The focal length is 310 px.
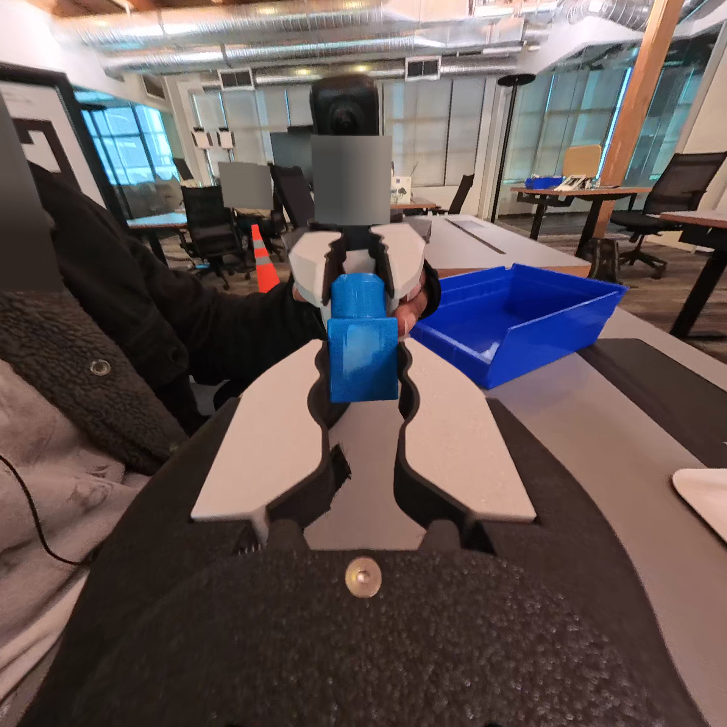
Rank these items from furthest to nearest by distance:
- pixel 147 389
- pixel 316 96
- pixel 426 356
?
pixel 147 389 → pixel 316 96 → pixel 426 356

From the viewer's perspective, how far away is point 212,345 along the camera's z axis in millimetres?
402

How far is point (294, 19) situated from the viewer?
4.161m

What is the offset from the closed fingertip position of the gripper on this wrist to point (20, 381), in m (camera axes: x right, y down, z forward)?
(-0.244, 0.021, 0.073)

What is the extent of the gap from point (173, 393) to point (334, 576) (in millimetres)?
368

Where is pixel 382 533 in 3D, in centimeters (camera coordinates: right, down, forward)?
(1.7, 14.7, 26.4)

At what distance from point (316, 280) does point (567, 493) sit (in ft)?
0.392

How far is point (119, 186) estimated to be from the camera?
489.7 cm

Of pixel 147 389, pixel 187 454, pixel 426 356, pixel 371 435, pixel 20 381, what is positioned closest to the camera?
pixel 187 454

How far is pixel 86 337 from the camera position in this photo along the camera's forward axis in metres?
0.246

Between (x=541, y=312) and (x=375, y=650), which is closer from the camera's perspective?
(x=375, y=650)

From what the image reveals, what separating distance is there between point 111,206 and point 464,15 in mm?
5917

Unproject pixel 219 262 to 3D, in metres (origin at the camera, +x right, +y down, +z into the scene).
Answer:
(-1.682, -1.181, 3.569)

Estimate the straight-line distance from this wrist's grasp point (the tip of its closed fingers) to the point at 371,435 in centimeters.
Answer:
24.0

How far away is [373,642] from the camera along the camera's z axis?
43 millimetres

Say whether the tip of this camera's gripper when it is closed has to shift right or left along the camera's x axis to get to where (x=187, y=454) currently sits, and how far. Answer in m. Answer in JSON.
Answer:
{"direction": "left", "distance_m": 0.043}

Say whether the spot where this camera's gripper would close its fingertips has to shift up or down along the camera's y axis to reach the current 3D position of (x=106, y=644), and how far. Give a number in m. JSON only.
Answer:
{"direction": "down", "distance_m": 0.051}

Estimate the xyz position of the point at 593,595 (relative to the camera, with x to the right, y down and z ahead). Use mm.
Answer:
(38, 39, 51)

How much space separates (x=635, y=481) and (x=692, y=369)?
0.988 feet

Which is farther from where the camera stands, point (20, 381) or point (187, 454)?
point (20, 381)

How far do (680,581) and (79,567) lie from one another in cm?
45.1

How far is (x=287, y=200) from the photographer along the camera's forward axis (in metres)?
1.008

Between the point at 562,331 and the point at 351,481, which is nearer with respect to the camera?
the point at 351,481

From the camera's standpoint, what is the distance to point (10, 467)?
0.202 m

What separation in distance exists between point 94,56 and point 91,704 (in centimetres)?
779.5

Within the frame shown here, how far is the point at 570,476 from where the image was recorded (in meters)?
0.070

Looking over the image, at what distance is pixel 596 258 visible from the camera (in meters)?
2.770
